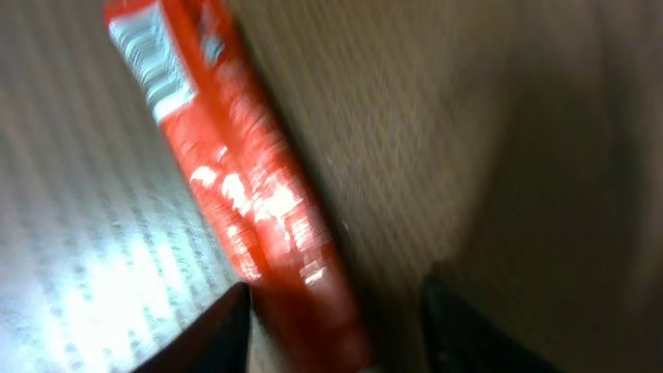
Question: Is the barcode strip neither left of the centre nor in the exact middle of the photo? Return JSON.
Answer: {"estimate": "no"}

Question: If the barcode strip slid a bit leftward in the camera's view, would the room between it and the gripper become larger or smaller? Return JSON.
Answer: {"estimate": "larger"}

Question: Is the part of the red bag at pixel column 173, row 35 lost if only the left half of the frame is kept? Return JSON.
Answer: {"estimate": "no"}

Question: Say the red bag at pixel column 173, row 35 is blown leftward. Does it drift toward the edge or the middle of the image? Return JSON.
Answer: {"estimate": "the edge"}

